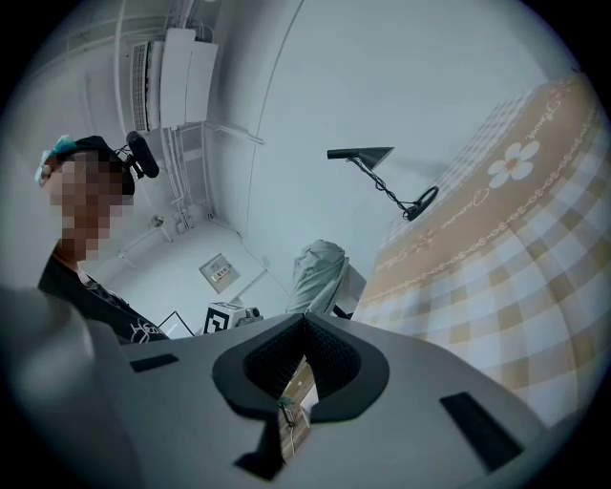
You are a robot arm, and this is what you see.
* **depth order the spot at pixel 422,287 vs the umbrella near 320,272 - farther:** The spot at pixel 422,287.
* **depth order the spot at pixel 206,280 vs the spot at pixel 212,229 - farther:** The spot at pixel 212,229.
* **depth order the spot at pixel 374,172 vs the spot at pixel 235,318 - farther:** The spot at pixel 374,172.
